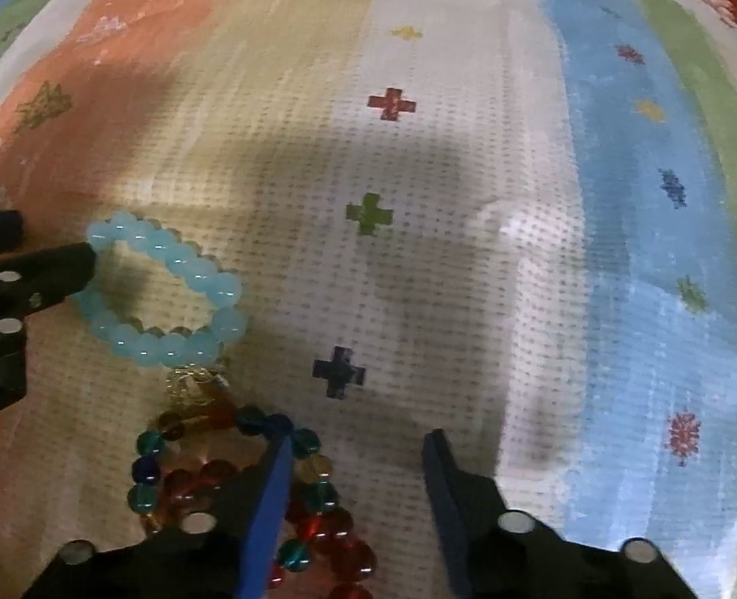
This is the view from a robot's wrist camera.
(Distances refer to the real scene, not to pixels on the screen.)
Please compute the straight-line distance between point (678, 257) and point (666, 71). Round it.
~17 cm
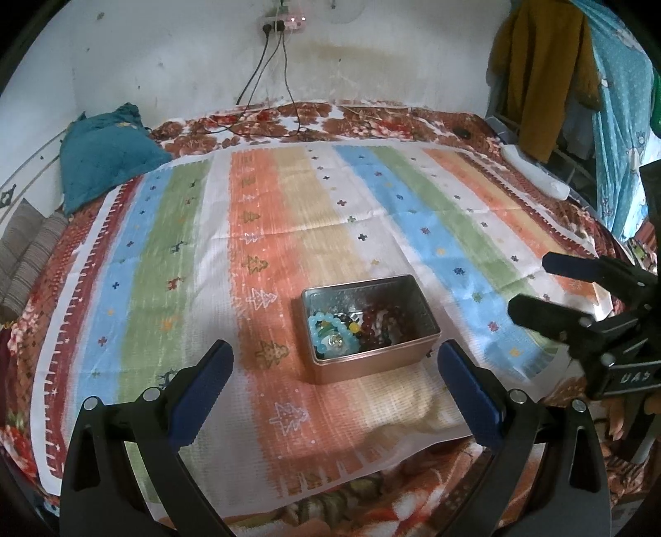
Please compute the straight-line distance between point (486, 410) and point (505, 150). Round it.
~128 cm
